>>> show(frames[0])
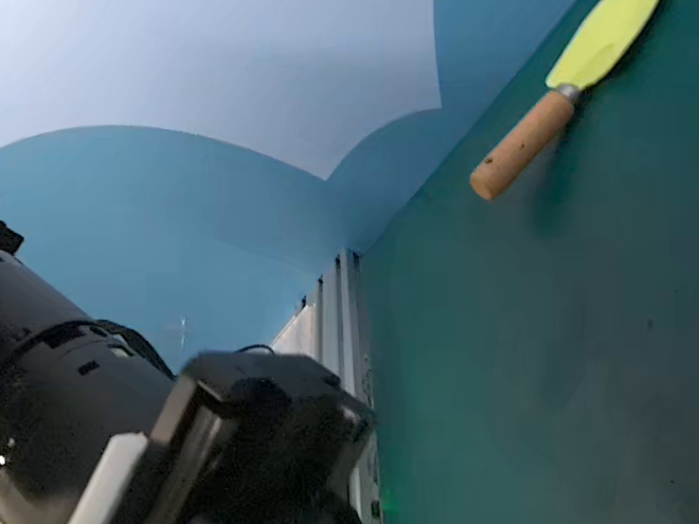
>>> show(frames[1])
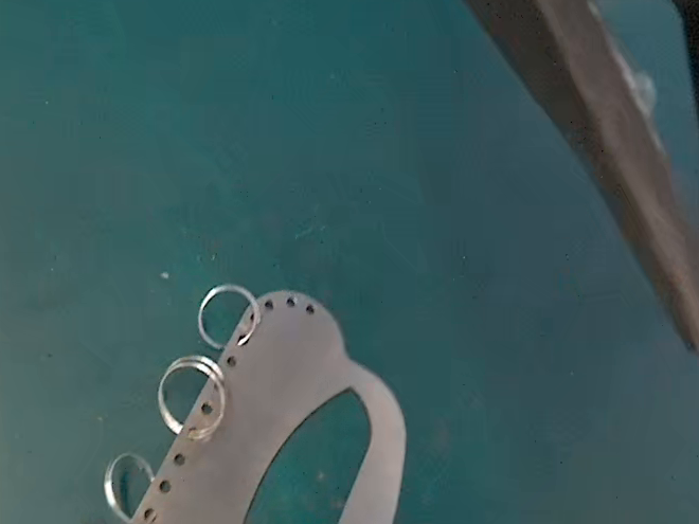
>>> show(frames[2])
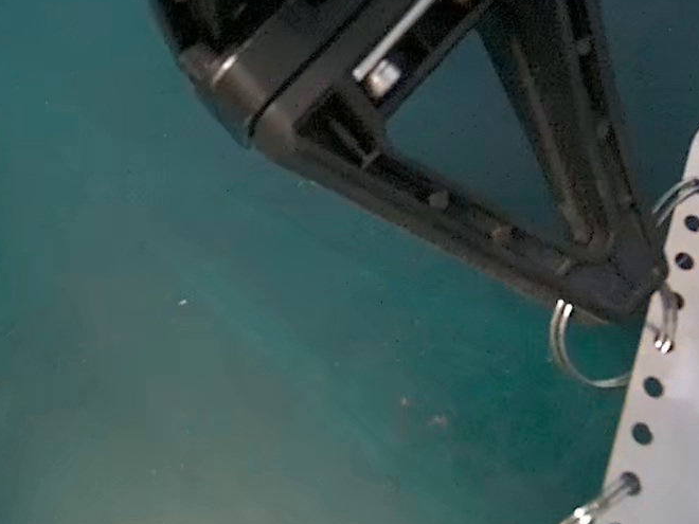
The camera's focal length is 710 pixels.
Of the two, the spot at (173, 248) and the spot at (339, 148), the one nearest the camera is the spot at (339, 148).
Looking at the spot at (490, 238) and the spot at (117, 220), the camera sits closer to the spot at (490, 238).
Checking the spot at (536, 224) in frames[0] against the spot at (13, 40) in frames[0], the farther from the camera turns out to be the spot at (13, 40) in frames[0].
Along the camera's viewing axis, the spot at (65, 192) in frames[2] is 0.318 m out.
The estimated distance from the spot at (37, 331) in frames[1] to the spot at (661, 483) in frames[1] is 0.259 m.
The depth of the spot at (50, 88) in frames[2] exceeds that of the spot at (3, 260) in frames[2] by 0.067 m.
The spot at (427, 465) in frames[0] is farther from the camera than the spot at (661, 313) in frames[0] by 0.088 m.
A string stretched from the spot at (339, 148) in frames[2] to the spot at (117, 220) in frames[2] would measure 0.199 m.
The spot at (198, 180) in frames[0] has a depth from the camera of 0.716 m.
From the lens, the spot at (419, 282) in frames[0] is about 0.562 m away.
